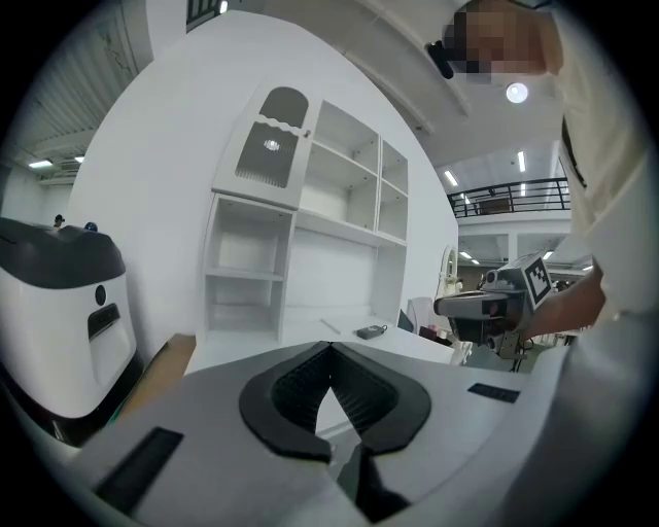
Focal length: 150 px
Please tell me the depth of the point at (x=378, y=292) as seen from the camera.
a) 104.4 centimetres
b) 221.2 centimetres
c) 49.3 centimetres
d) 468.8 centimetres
a
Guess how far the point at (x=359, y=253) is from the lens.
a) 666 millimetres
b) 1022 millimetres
b
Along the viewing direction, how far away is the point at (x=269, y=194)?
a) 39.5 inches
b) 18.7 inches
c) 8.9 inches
b
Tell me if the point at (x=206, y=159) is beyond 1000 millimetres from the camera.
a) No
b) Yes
a
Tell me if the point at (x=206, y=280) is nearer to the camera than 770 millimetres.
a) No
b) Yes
b
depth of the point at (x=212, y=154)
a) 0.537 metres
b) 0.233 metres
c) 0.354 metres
a
